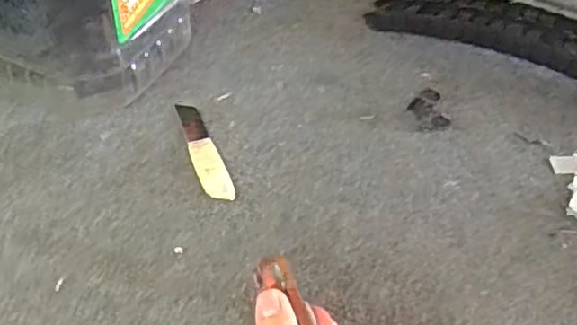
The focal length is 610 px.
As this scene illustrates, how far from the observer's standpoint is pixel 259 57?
1.727ft

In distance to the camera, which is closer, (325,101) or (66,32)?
(66,32)

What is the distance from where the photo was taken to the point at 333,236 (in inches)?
16.20

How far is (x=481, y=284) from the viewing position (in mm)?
394

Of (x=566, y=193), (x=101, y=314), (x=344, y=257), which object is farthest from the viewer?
(x=566, y=193)

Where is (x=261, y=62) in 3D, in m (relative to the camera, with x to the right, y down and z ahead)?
(-0.023, -0.086, 0.523)

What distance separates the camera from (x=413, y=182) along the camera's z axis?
445mm

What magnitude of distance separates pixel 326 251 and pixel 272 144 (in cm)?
10.0

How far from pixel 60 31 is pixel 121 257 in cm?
15.6

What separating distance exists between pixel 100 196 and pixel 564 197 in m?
0.330

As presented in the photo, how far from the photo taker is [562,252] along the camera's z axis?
411mm

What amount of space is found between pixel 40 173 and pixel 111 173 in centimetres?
4.9

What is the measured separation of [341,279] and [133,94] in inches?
8.66

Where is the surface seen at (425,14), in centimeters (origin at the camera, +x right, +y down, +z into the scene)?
(12.3, -13.2, 54.9)

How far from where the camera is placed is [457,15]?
0.532 m

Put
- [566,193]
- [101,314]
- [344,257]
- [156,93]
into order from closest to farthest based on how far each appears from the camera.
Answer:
[101,314]
[344,257]
[566,193]
[156,93]

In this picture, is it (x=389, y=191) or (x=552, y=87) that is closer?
(x=389, y=191)

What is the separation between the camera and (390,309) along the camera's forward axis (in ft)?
1.244

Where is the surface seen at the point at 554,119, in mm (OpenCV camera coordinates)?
(218, -35, 502)

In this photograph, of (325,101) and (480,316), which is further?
(325,101)

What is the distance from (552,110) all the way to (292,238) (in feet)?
0.842

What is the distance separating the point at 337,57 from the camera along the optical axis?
0.534 metres

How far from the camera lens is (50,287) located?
1.222ft
